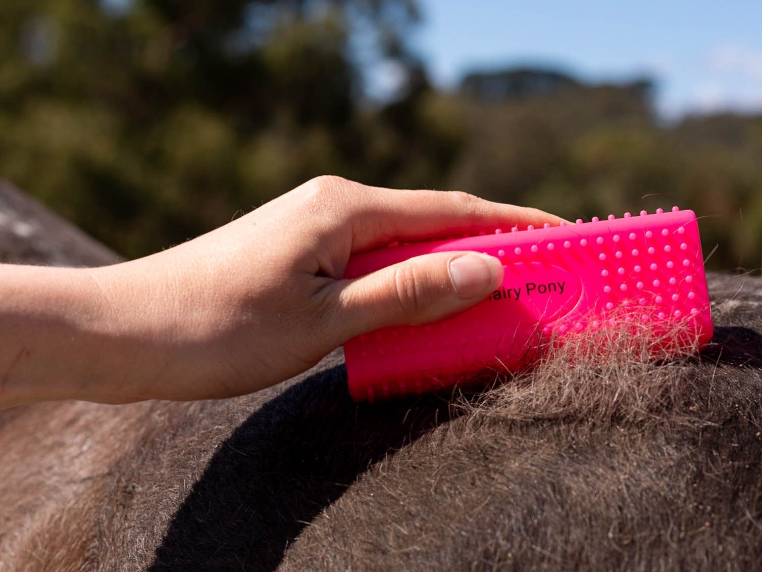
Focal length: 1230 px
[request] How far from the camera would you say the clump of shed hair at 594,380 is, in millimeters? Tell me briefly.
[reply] The z-distance from the camera to the clump of shed hair at 594,380 is 428 mm.
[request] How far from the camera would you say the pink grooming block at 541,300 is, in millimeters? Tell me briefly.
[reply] The z-distance from the camera to the pink grooming block at 541,300 is 443 mm.
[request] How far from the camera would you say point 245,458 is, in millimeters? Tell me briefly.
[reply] The z-distance from the camera to point 245,458 is 467 mm.
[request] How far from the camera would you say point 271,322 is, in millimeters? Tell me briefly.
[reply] The z-distance from the camera to point 271,322 is 438 mm.
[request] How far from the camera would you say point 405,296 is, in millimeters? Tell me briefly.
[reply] The z-distance from the camera to point 405,296 is 432 mm.
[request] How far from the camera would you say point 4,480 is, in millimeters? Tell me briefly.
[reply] The z-distance from the camera to point 4,480 is 607 mm.
